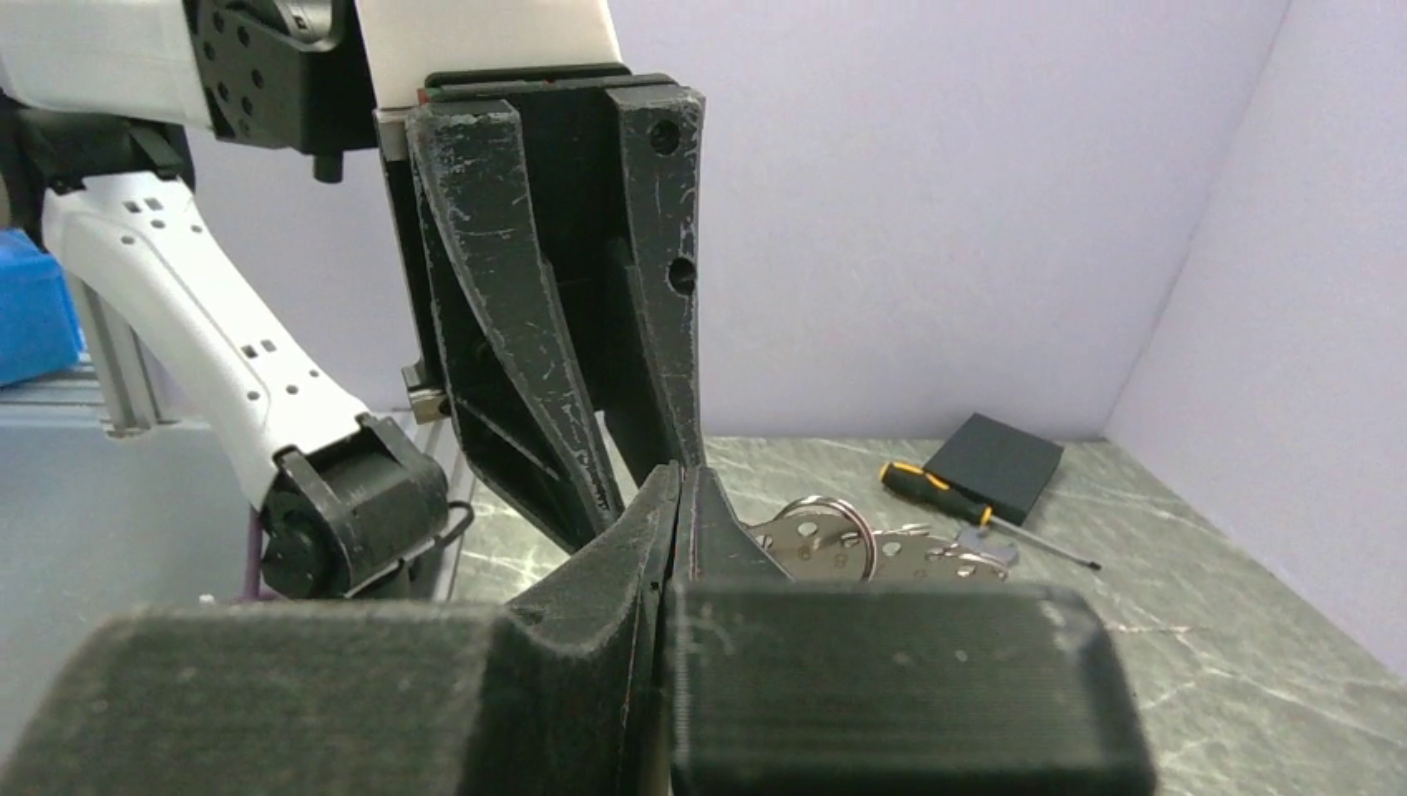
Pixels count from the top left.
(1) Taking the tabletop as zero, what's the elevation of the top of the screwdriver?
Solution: 2.7 centimeters
